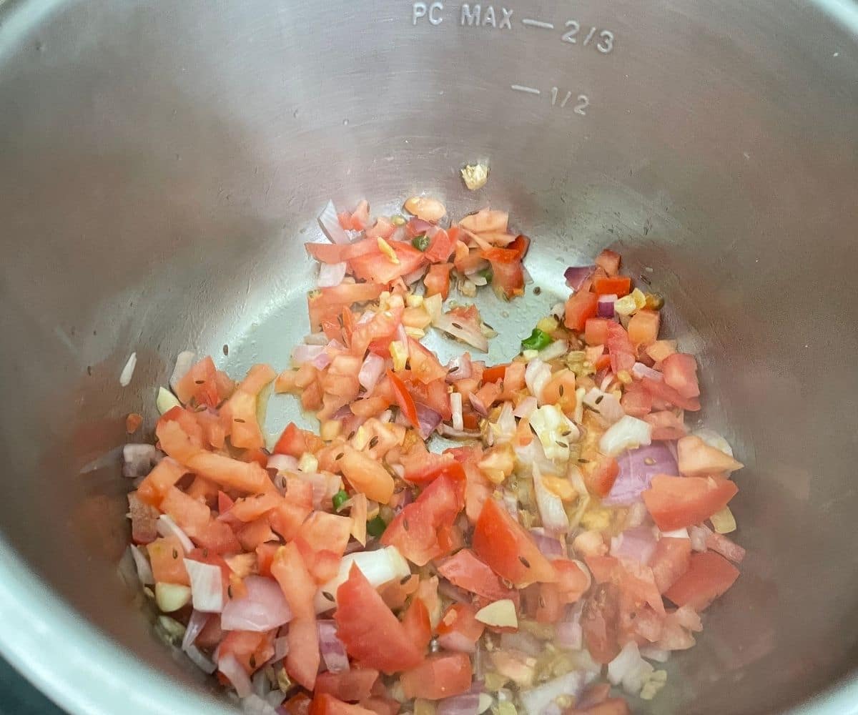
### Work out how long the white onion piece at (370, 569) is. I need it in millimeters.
Approximately 27 mm.

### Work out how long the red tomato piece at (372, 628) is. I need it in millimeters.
Approximately 28 mm.

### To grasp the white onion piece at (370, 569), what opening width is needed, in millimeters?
11 mm, roughly.

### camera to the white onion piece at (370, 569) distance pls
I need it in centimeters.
That's 26.5 cm.

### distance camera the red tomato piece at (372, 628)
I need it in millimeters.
I'd estimate 251 mm.

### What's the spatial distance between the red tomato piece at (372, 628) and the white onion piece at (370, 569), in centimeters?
Around 1.9 cm, point to point.

